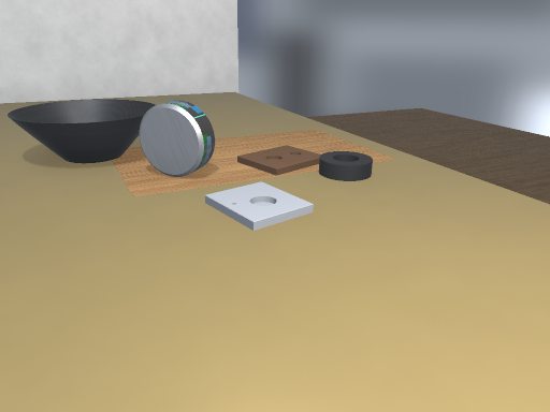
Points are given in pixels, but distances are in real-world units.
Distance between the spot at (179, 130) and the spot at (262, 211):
15.7 centimeters
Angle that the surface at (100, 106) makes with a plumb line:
39 degrees
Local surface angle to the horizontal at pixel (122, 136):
49 degrees
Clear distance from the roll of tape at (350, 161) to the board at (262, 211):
8.5 centimeters
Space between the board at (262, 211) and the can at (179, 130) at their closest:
6.4 centimeters
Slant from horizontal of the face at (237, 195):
0 degrees
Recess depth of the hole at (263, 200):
0.6 centimeters
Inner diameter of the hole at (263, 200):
2.6 centimeters
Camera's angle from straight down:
68 degrees
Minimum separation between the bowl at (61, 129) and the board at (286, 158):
12.0 centimeters
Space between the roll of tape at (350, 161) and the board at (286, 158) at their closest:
1.5 centimeters
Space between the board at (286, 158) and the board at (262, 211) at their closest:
5.0 centimeters
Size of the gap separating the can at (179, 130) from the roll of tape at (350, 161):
12.6 centimeters
